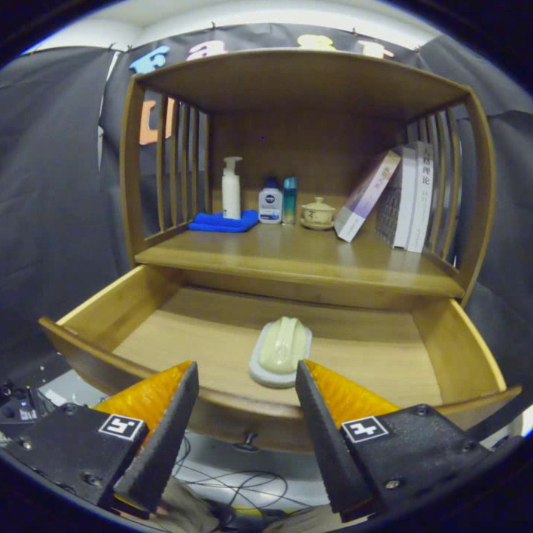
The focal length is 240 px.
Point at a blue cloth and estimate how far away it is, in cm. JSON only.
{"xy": [209, 223], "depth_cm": 53.3}
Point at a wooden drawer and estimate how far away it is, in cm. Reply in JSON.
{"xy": [153, 323], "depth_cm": 37.8}
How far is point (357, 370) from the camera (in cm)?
27.5
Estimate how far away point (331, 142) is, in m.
0.493
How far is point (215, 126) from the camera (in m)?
0.546
